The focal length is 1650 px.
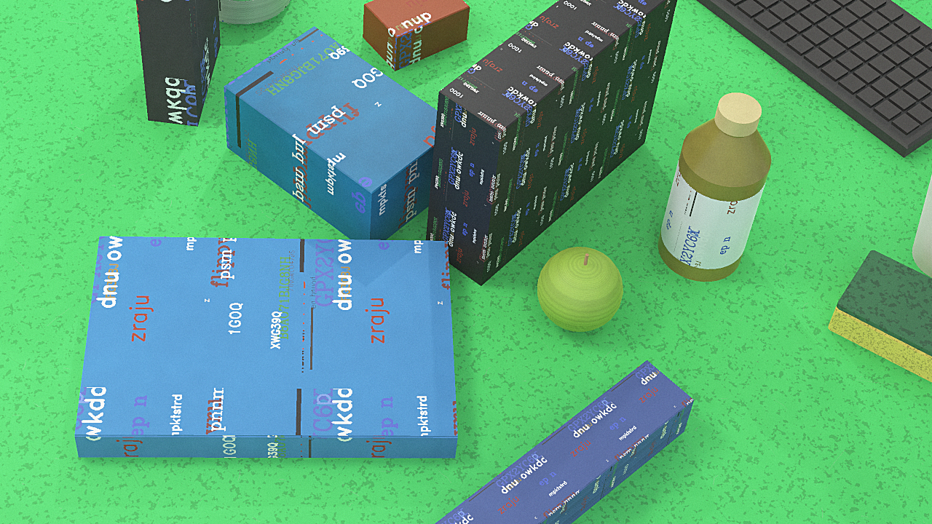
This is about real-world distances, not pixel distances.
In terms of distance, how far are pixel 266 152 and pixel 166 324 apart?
6.79 inches

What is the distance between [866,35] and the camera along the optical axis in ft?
4.561

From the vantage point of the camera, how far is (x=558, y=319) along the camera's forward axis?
45.67 inches

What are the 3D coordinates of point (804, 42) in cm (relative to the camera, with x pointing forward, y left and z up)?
(137.8, -28.3, 18.3)

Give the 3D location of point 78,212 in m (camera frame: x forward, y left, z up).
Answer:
(1.222, 0.287, 0.036)

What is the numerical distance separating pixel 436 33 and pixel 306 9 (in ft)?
0.394

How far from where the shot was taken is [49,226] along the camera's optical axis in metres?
1.211

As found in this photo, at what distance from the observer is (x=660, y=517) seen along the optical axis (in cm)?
109.2

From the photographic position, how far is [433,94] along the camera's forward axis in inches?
52.36

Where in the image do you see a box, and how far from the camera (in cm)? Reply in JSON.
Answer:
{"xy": [413, 28], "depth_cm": 132.2}

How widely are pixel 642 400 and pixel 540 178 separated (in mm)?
183

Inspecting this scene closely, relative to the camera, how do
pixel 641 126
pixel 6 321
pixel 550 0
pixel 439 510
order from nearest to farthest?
pixel 439 510, pixel 6 321, pixel 641 126, pixel 550 0

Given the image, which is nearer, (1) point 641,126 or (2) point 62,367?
(2) point 62,367

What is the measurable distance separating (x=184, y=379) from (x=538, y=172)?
28.7 centimetres

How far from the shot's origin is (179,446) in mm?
1083

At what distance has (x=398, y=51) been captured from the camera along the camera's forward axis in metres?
1.327

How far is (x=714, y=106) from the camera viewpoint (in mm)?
1345

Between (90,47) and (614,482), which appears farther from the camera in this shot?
(90,47)
